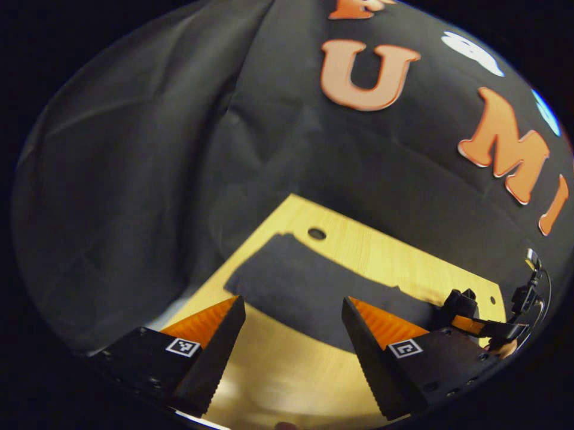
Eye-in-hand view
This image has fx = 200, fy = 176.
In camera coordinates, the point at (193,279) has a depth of 83 centimetres.
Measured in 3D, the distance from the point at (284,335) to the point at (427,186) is 60 centimetres.
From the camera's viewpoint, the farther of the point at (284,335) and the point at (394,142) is the point at (394,142).
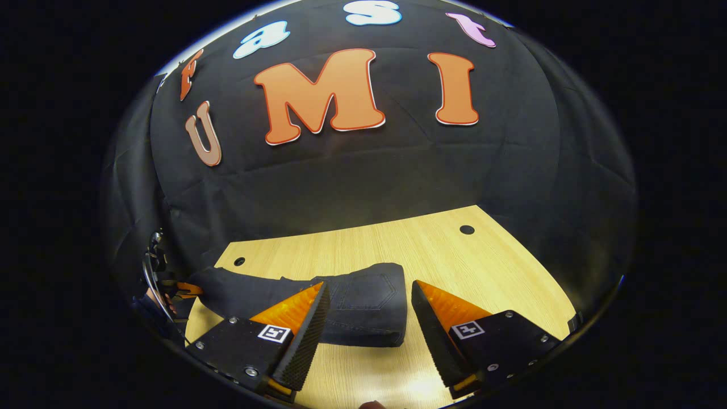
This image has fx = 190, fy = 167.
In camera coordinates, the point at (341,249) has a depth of 59 centimetres.
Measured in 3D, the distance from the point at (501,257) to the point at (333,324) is 50 centimetres.
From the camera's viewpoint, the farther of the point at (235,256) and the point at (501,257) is the point at (235,256).
